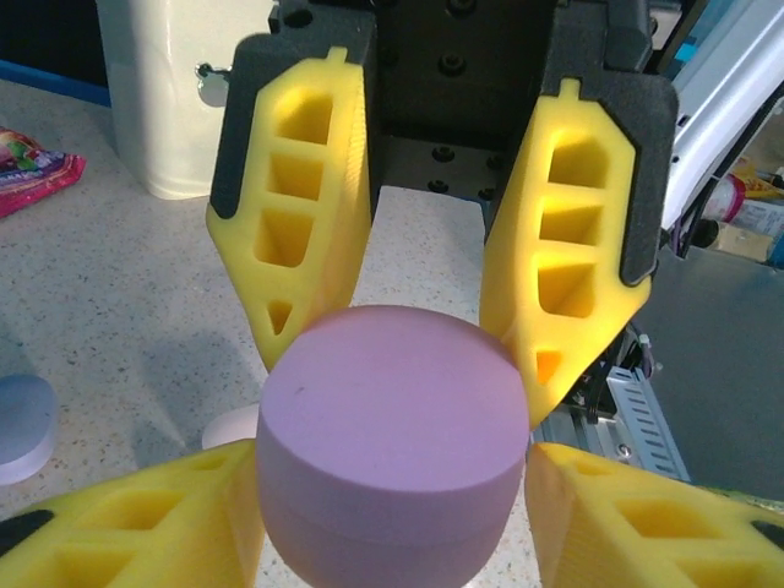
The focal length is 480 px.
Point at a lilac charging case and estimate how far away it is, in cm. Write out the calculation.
Position in the image: (393, 437)
Endpoints: (257, 447), (526, 447)
Span in pixels = 526 - 257 = 269 px
True span ~ 3.9 cm
Distance from the camera = focal length * true span / span in pixels = 480 * 3.9 / 269 = 7.0 cm
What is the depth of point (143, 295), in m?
0.374
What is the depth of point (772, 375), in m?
0.511
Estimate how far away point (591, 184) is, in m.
0.093
